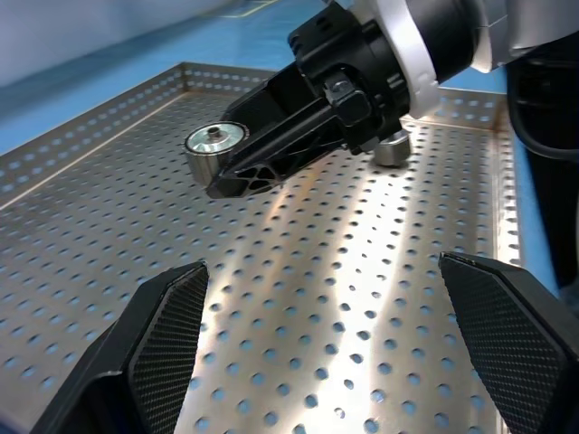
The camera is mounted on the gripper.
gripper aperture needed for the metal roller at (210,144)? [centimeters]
3.3 cm

